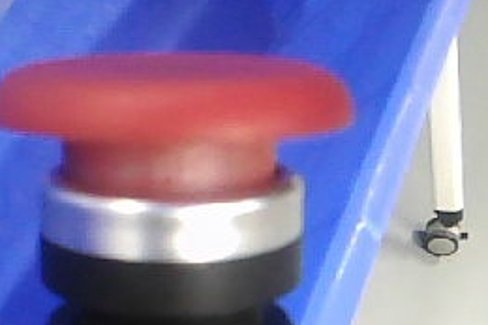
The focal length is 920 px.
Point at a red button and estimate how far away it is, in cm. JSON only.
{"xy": [156, 126], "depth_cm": 9.3}
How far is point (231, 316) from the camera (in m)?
0.11
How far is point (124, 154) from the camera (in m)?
0.10
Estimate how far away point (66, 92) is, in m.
0.09
